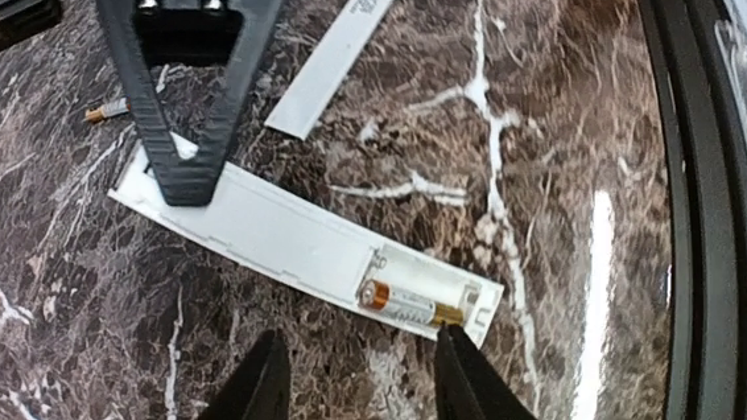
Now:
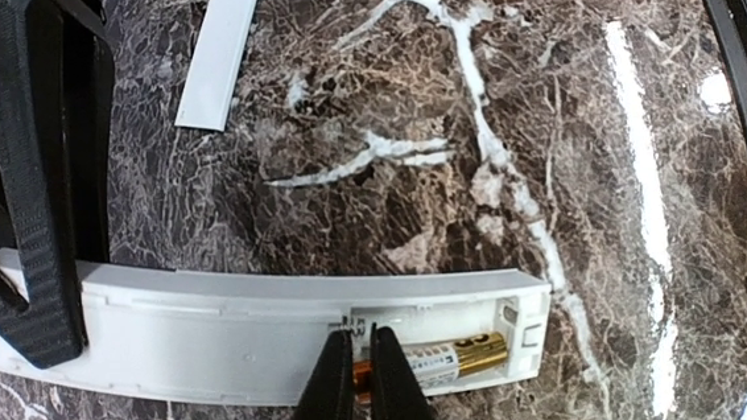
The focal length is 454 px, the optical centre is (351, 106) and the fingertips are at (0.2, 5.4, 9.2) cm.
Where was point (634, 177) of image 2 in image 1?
[587, 249]
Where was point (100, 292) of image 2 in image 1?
[237, 172]
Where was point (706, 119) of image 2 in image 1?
[646, 225]
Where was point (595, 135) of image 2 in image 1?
[567, 215]
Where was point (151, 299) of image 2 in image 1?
[269, 188]
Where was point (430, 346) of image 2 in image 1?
[420, 296]
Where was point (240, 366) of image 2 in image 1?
[304, 254]
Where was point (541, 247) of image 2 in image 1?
[513, 277]
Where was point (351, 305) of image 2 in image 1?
[385, 242]
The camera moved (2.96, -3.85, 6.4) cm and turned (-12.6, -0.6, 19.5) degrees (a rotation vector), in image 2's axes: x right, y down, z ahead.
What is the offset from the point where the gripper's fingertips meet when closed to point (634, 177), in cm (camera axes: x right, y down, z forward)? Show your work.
Same point in image 1: (587, 249)
Lens distortion: noticeable, but triangulation still works here
Corrected for the turn = (587, 249) rotated by (12.6, 0.6, -19.5) degrees = (604, 62)
Parallax in y = 62 - 177 = -115 px
Pixels from centre = 62 - 106 = -44 px
Depth = (focal length · move down - pixels from centre · move ahead) / parallax = (454 · (-3.85) - (-44) · 6.4) / (-115) = (-1747.9 - (-281.6)) / (-115) = -1466.3 / (-115) = 12.8 cm
Right of the camera ≈ 9.3 cm
Down from the camera ≈ 2.4 cm
From the fingertips = (right, down, depth) - fingertips = (9.3, 2.4, 12.8) - (0.2, 5.4, 9.2) = (9.1, -3.0, 3.6) cm
Between the fingers? no
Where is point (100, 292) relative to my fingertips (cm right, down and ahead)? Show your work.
Same point in image 1: (237, 172)
Lens distortion: too large to triangulate
Estimated depth ≈ 8.4 cm
Right of the camera ≈ -5.6 cm
Down from the camera ≈ 4.1 cm
From the fingertips = (right, down, depth) - fingertips = (-5.6, 4.1, 8.4) - (0.2, 5.4, 9.2) = (-5.8, -1.3, -0.8) cm
Between the fingers? no
